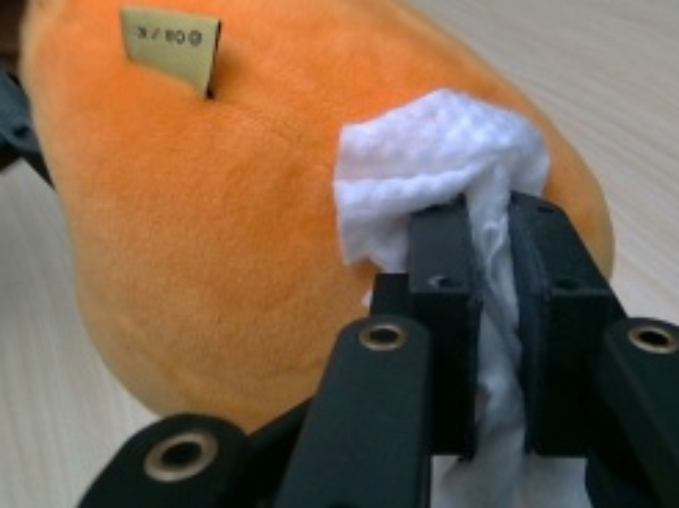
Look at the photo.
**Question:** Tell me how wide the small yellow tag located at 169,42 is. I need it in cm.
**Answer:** 1.0 centimeters.

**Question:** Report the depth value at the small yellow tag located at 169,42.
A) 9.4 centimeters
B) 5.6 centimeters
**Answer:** A)

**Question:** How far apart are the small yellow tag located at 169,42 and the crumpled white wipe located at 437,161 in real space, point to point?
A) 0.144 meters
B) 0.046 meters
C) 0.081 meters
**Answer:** B)

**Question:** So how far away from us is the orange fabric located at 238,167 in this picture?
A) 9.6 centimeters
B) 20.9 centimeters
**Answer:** A)

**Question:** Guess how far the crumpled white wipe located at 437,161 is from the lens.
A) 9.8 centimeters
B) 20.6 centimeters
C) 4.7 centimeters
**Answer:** A)

